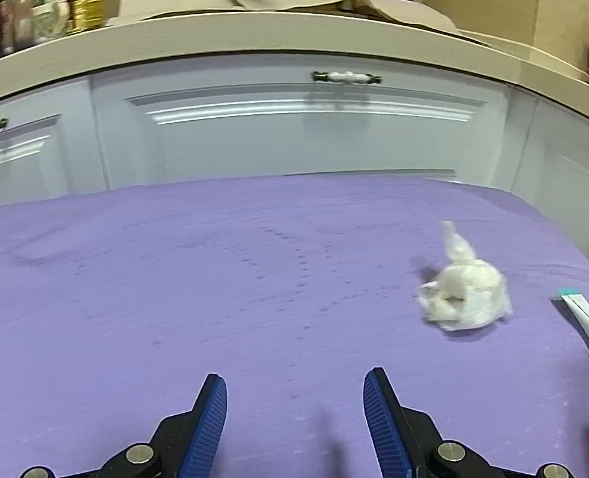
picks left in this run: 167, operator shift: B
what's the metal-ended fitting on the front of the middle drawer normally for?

pulling the drawer open

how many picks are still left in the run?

167 picks

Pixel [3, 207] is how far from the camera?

12.9 inches

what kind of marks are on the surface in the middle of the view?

scattered small dark spots

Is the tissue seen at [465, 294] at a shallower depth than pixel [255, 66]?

yes

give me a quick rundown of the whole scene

Two blue and black gripper fingers reach in from the bottom over a purple surface. A crumpled white wad sits on the right side, with a pale item with a teal end partly cut off at the right edge. Behind are white panelled cabinet fronts under a beige countertop with some items on it.

